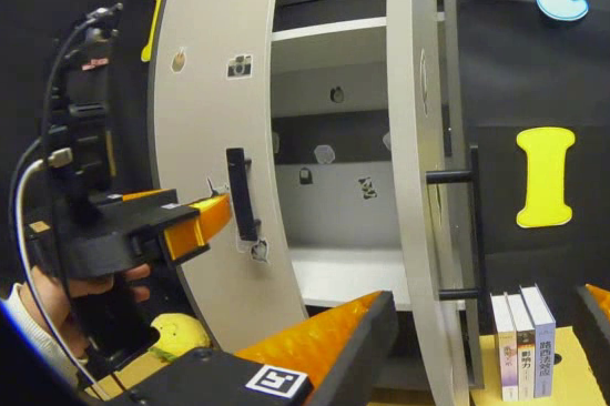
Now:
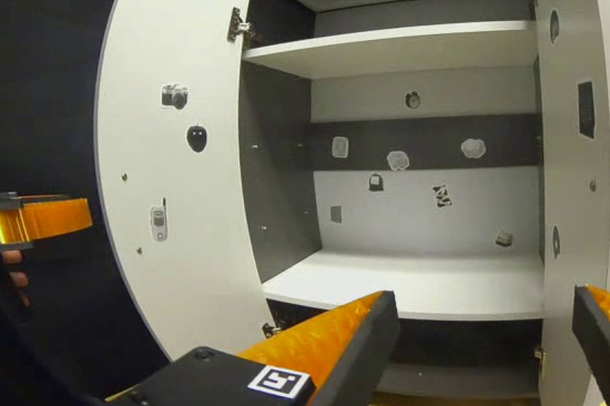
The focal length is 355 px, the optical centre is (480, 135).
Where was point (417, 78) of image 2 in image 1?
[340, 73]
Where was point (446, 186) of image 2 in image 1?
[370, 179]
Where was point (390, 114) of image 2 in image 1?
[317, 109]
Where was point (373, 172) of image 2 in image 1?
[302, 166]
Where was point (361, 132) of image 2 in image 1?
[290, 127]
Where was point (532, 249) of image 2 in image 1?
[458, 240]
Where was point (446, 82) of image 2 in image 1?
[366, 77]
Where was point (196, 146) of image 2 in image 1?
moved
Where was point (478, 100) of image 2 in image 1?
hidden
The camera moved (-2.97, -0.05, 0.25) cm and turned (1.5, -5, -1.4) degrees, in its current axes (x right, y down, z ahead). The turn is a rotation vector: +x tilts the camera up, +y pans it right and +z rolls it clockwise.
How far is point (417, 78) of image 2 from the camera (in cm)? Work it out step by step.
Same point in image 1: (340, 73)
Lens distortion: too large to triangulate
Depth: about 20.9 cm
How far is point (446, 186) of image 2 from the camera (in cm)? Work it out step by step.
Same point in image 1: (370, 179)
Lens distortion: too large to triangulate
Depth: about 20.9 cm
